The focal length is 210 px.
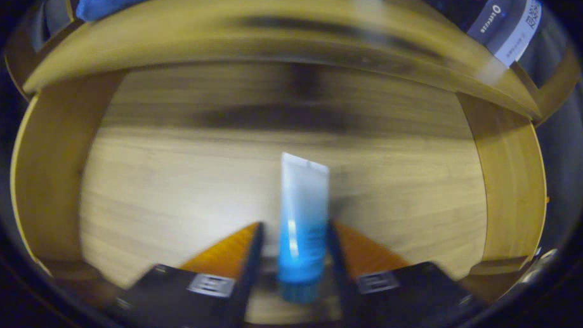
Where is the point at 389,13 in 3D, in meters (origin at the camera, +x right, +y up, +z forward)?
(0.087, 0.149, 0.119)

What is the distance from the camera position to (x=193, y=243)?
14.9 centimetres

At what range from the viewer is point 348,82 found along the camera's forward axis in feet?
0.77

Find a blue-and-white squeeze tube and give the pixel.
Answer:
(301,221)

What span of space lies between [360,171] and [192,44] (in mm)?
177

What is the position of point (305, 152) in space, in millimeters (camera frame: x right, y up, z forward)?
(13, 12, 193)

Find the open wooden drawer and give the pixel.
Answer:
(169, 189)

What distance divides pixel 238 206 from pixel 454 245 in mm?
233

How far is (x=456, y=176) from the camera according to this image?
19.4 cm

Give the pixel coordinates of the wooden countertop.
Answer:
(264, 18)

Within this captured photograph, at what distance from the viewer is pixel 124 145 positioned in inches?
6.83

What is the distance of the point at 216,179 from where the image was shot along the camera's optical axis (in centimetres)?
17.6

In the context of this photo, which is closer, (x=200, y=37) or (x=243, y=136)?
(x=200, y=37)

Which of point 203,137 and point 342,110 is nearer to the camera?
point 203,137

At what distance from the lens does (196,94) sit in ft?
0.69

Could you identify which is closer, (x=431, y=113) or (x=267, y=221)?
(x=267, y=221)

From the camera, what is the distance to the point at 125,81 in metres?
0.21

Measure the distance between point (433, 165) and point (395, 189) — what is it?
6.7 centimetres

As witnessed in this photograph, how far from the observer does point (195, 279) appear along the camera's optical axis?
73 mm

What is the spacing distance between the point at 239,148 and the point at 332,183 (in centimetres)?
9.3
